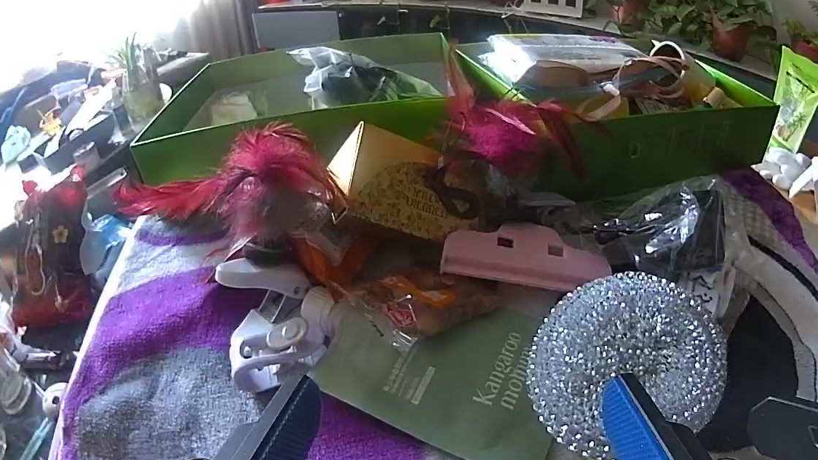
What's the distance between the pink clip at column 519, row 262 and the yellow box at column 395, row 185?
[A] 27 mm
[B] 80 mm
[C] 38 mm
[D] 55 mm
[B] 80 mm
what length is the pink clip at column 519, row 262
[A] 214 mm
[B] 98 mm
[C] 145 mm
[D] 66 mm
[B] 98 mm
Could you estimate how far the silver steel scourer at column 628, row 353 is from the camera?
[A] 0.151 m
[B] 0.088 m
[A] 0.151 m
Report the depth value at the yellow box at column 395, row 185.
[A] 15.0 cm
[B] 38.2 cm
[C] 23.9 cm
[C] 23.9 cm
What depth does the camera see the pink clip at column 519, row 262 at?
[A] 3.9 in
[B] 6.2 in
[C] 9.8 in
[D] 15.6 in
[C] 9.8 in
